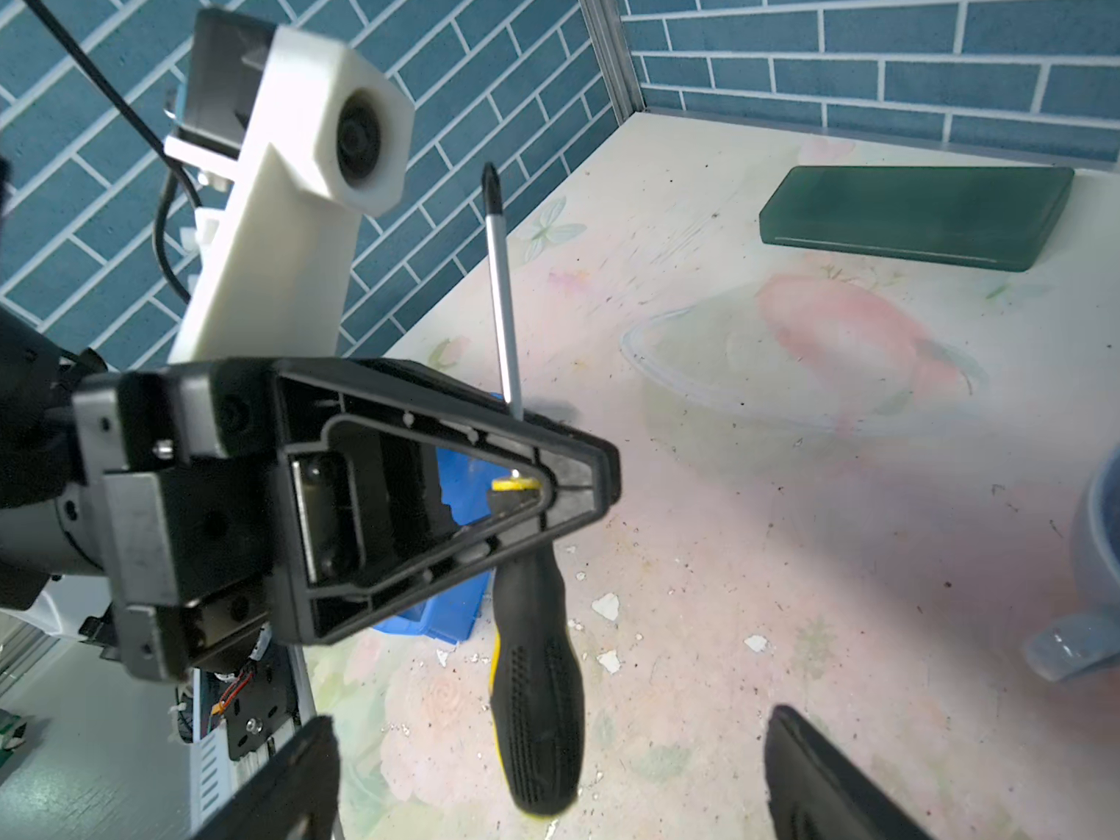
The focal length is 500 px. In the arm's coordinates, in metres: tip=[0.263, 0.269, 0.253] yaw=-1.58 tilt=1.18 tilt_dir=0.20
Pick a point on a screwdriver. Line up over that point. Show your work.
Screwdriver: at (544, 769)
Spot straight below the gripper: (733, 813)
Gap right in the picture ≈ -0.020 m
Gap up in the picture ≈ 0.000 m
Picture right, in the arm's axes = (cos(yaw), sin(yaw)) = (cos(-1.58), sin(-1.58)) = (-0.009, -1.000)
Picture up, in the arm's axes = (-sin(yaw), cos(yaw)) = (1.000, -0.009)
Move = gap right * picture right + gap up * picture up = -0.020 * (-0.009, -1.000) + 0.000 * (1.000, -0.009) = (0.000, 0.020) m
Goal = tip + move = (0.263, 0.269) + (0.000, 0.020) = (0.263, 0.289) m
Distance to move = sqrt(0.000^2 + 0.020^2) = 0.02000 m
Lined up to begin with (within 0.02 m)? 0.02000 >= 0.02, so no
